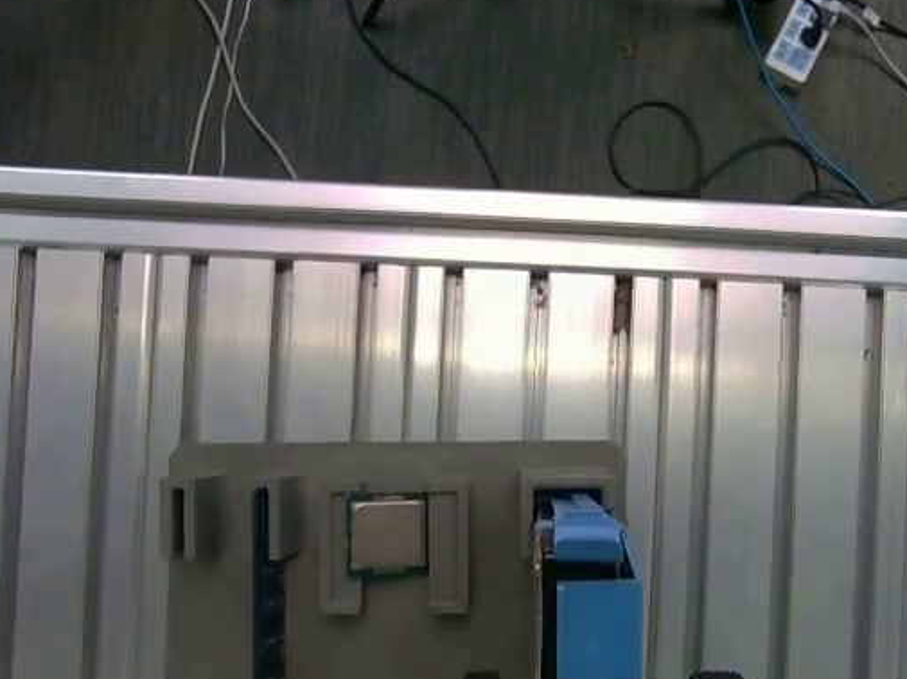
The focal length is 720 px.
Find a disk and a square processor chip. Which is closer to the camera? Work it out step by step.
Disk: pixel (584, 608), depth ≈ 17.3 cm
Square processor chip: pixel (388, 532), depth ≈ 31.2 cm
Compare the depths: 17.3 < 31.2
Answer: disk
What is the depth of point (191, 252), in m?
0.333
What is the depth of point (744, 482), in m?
0.336
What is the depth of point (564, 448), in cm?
32.4
